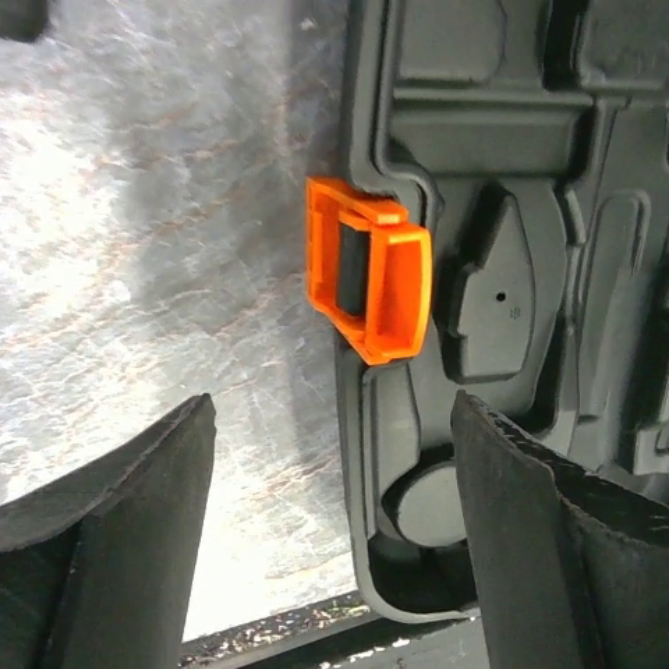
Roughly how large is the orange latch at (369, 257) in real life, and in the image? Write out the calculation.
Actual size ≈ 4.0 cm
Edges: (369, 195), (369, 363)
Apparent size = 363 - 195 = 168 px
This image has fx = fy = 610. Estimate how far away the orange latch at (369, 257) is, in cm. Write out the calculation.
Depth = focal length · actual size / apparent size = 610 · 4.0 / 168 = 14.5 cm
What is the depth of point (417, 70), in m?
0.137
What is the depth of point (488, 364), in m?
0.184
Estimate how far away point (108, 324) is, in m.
0.172
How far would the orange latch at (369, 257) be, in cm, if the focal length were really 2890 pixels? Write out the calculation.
Depth = focal length · actual size / apparent size = 2890 · 4.0 / 168 = 68.8 cm
